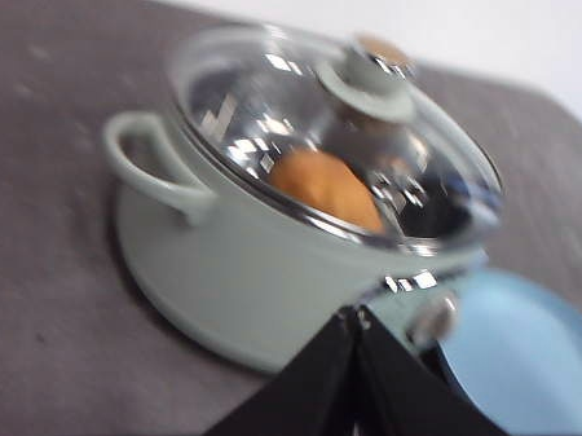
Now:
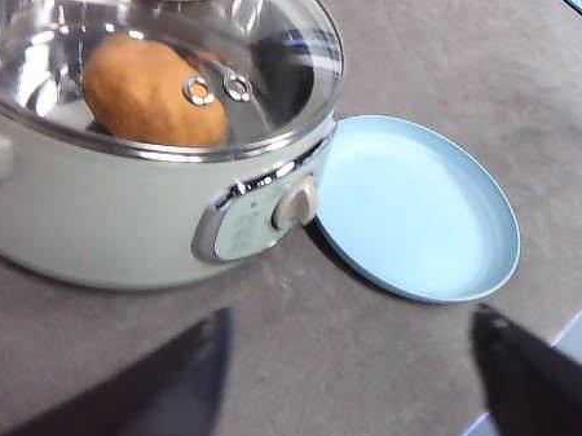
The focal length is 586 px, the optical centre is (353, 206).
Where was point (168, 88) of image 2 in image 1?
[340, 190]
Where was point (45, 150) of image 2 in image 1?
[240, 204]
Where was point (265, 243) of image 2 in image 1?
hidden
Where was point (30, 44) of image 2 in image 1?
[234, 145]
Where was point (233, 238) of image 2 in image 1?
hidden
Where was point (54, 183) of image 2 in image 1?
[235, 236]
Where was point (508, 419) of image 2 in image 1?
on the gripper
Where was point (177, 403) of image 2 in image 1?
on the gripper
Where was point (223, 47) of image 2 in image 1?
[384, 179]
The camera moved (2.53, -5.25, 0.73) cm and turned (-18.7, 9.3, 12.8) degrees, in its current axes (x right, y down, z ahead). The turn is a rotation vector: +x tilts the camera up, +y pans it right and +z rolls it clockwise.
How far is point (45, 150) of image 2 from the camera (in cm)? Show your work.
In image 1: (240, 204)
Lens distortion: small
Without the rotation = (240, 204) rotated by (18.7, -9.3, -12.8) degrees = (109, 42)
Shift in y = 42 - 150 = -108 px
Pixels from centre = 42 - 206 = -164 px
Depth = (focal length * move down - pixels from centre * move ahead) / shift = (586 * (-5.25) - (-164) * 0.73) / (-108) = (-3076.5 - (-119.72)) / (-108) = -2956.78 / (-108) = 27.4 cm
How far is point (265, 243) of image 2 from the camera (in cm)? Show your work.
In image 1: hidden, so can't triangulate
Depth by eye ≈ 36.2 cm
